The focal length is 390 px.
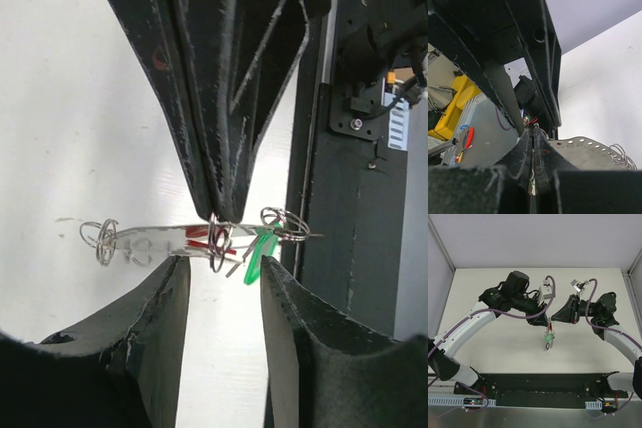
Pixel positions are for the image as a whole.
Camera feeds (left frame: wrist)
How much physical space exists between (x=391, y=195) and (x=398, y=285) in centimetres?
11.2

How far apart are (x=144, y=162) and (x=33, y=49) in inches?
6.38

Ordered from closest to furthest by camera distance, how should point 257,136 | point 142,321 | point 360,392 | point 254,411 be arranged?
point 360,392
point 142,321
point 257,136
point 254,411

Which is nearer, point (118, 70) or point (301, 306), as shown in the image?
point (301, 306)

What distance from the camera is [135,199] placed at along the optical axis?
0.410 m

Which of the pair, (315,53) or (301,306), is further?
(315,53)

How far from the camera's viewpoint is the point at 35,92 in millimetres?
401

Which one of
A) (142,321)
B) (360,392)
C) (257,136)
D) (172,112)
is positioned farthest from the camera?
(257,136)

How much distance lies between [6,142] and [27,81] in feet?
0.222

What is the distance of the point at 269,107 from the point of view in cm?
14.2

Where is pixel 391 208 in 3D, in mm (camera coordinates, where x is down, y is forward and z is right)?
(-7, 476, 223)

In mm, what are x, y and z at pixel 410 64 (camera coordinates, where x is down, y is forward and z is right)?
(-161, 408, 212)

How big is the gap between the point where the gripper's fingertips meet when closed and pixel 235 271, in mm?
272

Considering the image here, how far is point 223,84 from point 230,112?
13mm

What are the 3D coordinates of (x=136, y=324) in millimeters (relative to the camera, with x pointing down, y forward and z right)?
(23, 83, -16)

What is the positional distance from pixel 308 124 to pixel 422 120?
0.543ft

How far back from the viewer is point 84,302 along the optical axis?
1.273 ft

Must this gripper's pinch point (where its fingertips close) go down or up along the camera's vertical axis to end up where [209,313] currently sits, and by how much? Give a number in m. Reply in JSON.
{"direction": "down", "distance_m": 0.086}

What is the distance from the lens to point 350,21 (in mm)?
487

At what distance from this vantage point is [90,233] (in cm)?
39.6

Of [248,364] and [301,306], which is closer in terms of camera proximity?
[301,306]

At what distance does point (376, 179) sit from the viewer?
0.476 metres

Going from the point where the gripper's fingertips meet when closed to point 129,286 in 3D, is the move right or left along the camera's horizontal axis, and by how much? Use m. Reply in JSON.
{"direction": "left", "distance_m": 0.090}

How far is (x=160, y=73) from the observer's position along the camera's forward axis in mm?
115

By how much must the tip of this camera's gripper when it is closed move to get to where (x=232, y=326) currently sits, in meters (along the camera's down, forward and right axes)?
(0.101, 0.268, 0.017)

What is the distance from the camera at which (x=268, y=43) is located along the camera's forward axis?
0.466ft

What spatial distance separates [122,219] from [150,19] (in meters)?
0.312
